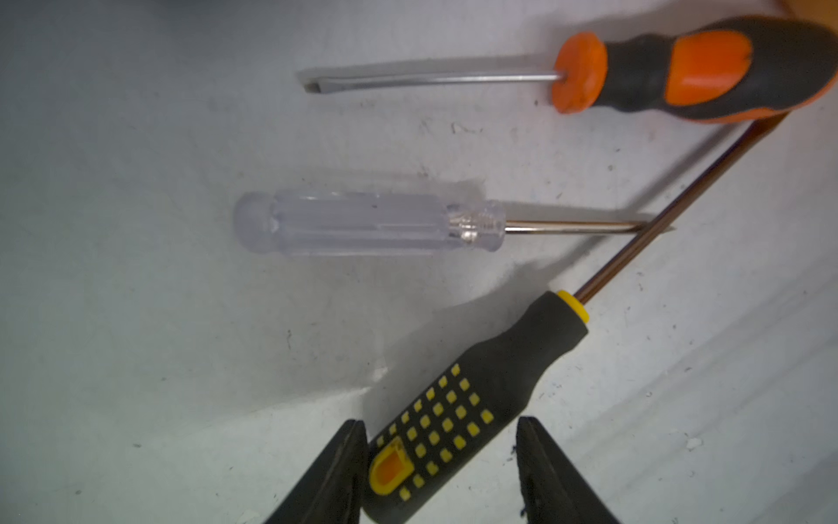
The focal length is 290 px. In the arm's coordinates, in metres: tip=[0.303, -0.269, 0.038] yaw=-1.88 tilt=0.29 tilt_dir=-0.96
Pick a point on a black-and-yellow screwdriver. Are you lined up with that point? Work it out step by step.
Black-and-yellow screwdriver: at (478, 394)
Going straight down, the gripper lands at: (433, 429)
Error right in the image ≈ 0.013 m
Error up in the image ≈ 0.015 m
Image right, in the arm's axes = (cos(yaw), sin(yaw)) = (cos(-1.88), sin(-1.88)) = (-0.304, -0.953)
Image up, in the arm's axes = (-sin(yaw), cos(yaw)) = (0.953, -0.304)
Move = error right * image right + error up * image up = 0.013 * (-0.304, -0.953) + 0.015 * (0.953, -0.304) = (0.010, -0.017) m
New position = tip + move = (0.303, -0.269) + (0.010, -0.017) = (0.313, -0.286) m
Distance to move = sqrt(0.010^2 + (-0.017)^2) = 0.01972 m
Lined up (within 0.02 m)? 0.01972 < 0.02, so yes
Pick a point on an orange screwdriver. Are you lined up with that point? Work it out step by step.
Orange screwdriver: at (749, 68)
Going straight down, the gripper lands at: (433, 429)
Error right in the image ≈ 0.084 m
Error up in the image ≈ 0.099 m
Image right, in the arm's axes = (cos(yaw), sin(yaw)) = (cos(-1.88), sin(-1.88)) = (-0.304, -0.953)
Image up, in the arm's axes = (-sin(yaw), cos(yaw)) = (0.953, -0.304)
Move = error right * image right + error up * image up = 0.084 * (-0.304, -0.953) + 0.099 * (0.953, -0.304) = (0.069, -0.110) m
New position = tip + move = (0.303, -0.269) + (0.069, -0.110) = (0.372, -0.379) m
Distance to move = sqrt(0.069^2 + (-0.110)^2) = 0.130 m
Lined up (within 0.02 m)? 0.130 >= 0.02, so no
